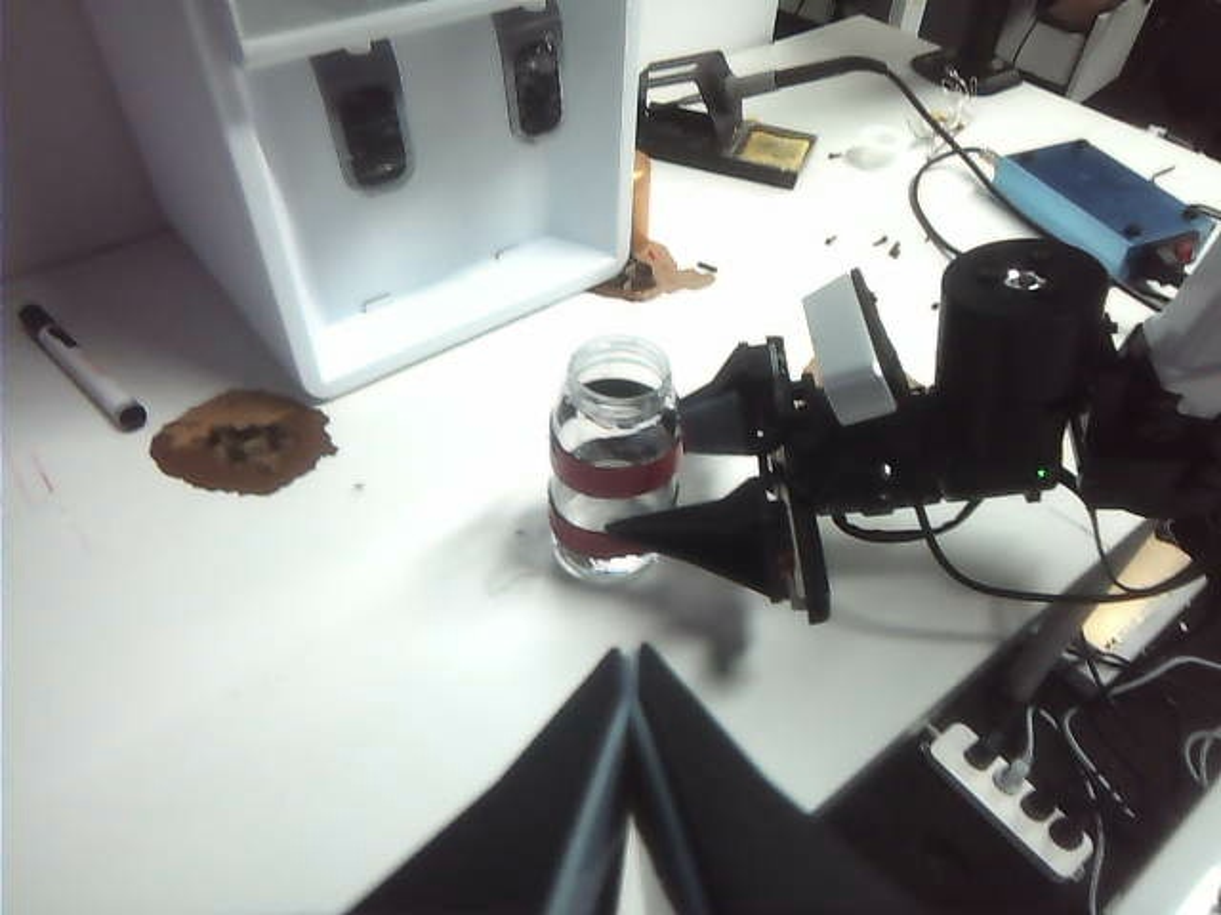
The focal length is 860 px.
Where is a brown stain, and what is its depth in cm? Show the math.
Pixel: (237, 437)
Edge pixels: (151, 442), (332, 442)
Size in pixels = 332 - 151 = 181 px
True size ≈ 10.8 cm
Depth = focal length · true size / size in pixels = 860 · 10.8 / 181 = 51.3 cm
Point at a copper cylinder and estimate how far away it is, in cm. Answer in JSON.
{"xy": [641, 201], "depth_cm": 64.9}
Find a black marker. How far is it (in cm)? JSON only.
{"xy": [77, 361], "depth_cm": 55.1}
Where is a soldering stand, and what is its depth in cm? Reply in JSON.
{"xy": [725, 134], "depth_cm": 76.0}
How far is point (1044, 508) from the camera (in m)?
0.497
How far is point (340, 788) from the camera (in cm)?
38.5
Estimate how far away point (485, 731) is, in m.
0.403
